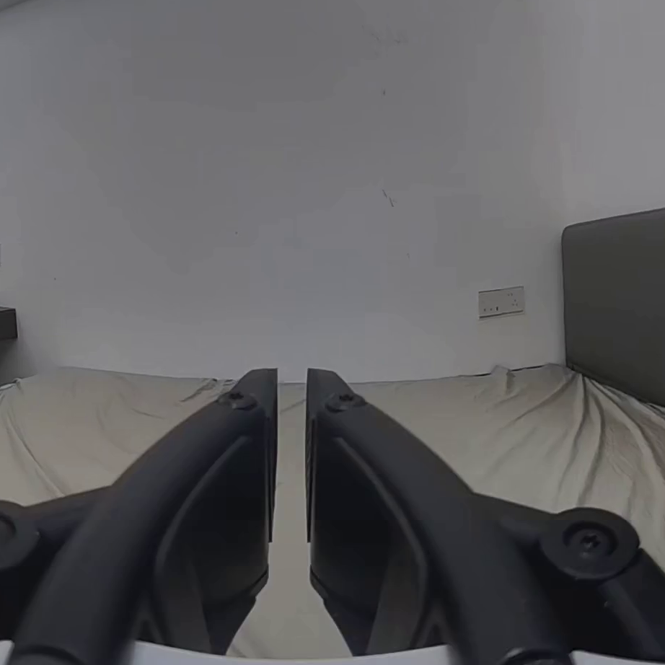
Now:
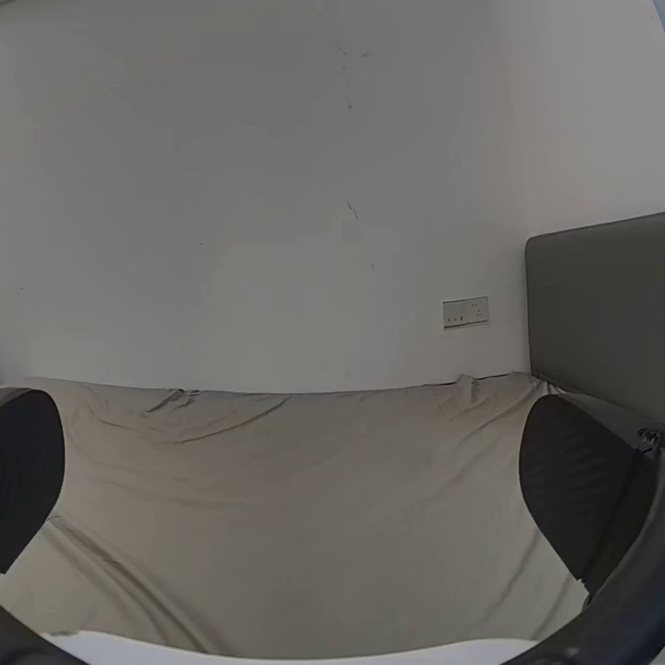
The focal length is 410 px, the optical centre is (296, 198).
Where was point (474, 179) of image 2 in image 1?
[509, 166]
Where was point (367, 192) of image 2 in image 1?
[402, 180]
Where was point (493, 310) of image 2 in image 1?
[529, 300]
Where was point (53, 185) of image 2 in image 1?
[86, 176]
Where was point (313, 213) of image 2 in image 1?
[347, 201]
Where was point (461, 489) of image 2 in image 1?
[495, 482]
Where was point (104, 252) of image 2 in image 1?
[137, 242]
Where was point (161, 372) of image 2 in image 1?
[194, 362]
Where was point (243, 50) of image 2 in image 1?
[274, 38]
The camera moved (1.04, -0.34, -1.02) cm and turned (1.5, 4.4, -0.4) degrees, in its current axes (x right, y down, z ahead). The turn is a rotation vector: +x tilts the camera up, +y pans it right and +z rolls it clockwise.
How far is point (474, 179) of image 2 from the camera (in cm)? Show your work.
In image 1: (509, 166)
Lens distortion: too large to triangulate
Depth ~ 145.7 cm
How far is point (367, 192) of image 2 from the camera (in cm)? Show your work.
In image 1: (402, 180)
Lens distortion: small
Corrected for the turn = (402, 180) rotated by (-1.5, -4.4, 0.4) degrees = (369, 192)
Parallax in x = 369 - 367 = 2 px, too small to triangulate
Depth ~ 146.8 cm
